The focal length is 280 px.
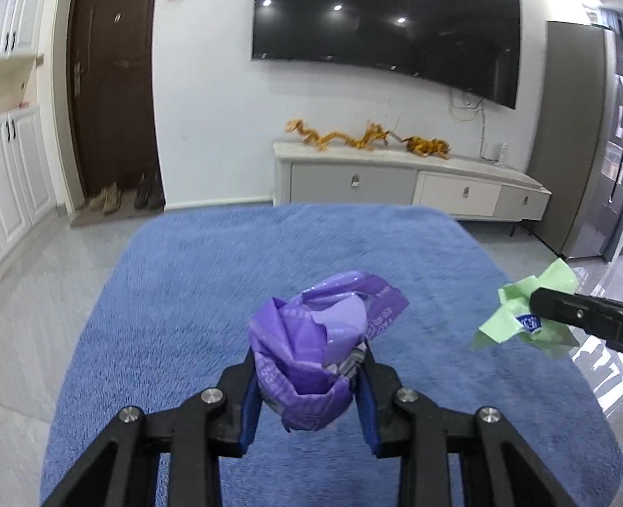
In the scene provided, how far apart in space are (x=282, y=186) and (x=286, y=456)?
107.1 cm

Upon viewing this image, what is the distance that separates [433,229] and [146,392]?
48.5cm

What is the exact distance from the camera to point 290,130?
3.742ft

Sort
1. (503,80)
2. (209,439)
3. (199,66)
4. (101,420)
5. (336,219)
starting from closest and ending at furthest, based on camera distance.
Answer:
(209,439) < (101,420) < (336,219) < (199,66) < (503,80)

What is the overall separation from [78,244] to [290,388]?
1836mm

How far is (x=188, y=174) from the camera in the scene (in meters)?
1.327

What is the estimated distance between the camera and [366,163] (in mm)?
1141

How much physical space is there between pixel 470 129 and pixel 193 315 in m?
1.786

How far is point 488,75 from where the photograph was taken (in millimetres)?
1150

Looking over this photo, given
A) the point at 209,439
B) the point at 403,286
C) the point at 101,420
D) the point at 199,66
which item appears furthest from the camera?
the point at 199,66

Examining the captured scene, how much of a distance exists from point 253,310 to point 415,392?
240 mm

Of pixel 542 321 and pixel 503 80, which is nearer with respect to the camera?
pixel 542 321

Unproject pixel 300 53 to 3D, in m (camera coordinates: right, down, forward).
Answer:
(-0.047, -0.892, 1.027)

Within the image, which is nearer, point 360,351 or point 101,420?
point 360,351

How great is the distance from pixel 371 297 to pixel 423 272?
26.3 centimetres

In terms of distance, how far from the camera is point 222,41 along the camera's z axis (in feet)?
3.220

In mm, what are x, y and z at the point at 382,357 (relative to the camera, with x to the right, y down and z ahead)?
(68, 99, 250)

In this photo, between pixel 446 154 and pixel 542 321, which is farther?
pixel 446 154

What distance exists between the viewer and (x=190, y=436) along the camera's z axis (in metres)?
0.056

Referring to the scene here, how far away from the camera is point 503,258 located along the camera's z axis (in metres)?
1.327

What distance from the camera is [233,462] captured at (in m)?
0.161

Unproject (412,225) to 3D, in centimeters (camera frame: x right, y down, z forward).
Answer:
(17.7, -5.1, 47.4)

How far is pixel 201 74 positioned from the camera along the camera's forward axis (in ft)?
3.463
